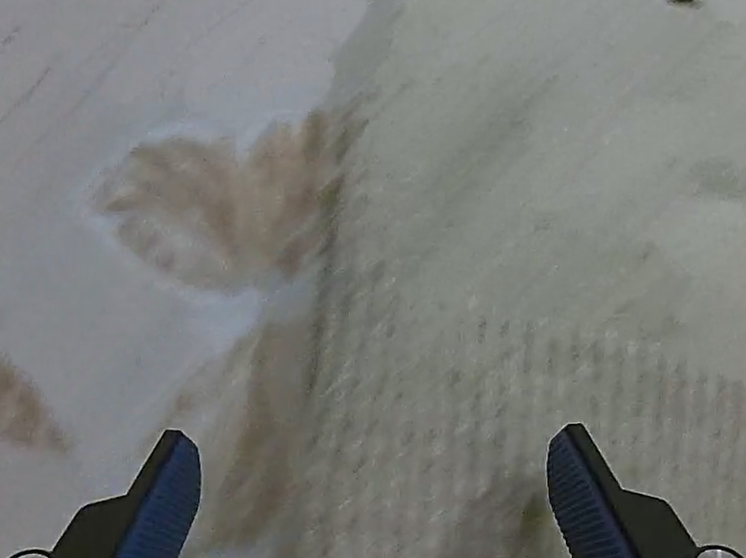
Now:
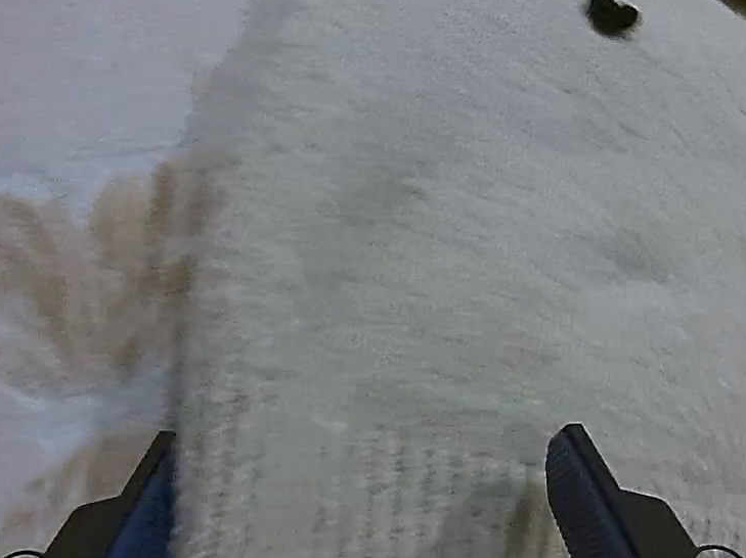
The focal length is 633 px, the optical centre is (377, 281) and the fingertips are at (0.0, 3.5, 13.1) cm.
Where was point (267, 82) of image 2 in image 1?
[389, 49]
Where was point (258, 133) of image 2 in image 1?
[385, 88]
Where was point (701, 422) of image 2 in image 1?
out of view
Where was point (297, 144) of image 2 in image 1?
[417, 96]
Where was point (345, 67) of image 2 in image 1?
[451, 36]
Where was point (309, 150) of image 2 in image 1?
[428, 100]
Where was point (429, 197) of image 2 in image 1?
[532, 132]
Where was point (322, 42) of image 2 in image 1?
[431, 17]
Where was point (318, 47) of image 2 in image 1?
[428, 21]
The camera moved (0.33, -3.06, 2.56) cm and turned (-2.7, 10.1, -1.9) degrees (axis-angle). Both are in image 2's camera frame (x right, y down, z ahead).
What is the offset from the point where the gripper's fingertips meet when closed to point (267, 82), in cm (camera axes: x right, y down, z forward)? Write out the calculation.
Same point in image 1: (389, 49)
Lens distortion: too large to triangulate
Estimated depth ≈ 14.4 cm
Right of the camera ≈ -2.6 cm
Down from the camera ≈ -4.8 cm
Offset = (right, down, depth) − fingertips = (-2.6, -4.8, 14.4) − (0.0, 3.5, 13.1) = (-2.6, -8.3, 1.3) cm
Between the fingers? no
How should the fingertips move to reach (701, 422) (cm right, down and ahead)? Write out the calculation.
Same point in image 1: out of view, so can't triangulate
Estimated depth ≈ 14.9 cm
Right of the camera ≈ 8.6 cm
Down from the camera ≈ 3.7 cm
Offset = (right, down, depth) − fingertips = (8.6, 3.7, 14.9) − (0.0, 3.5, 13.1) = (8.6, 0.2, 1.8) cm
Between the fingers? no
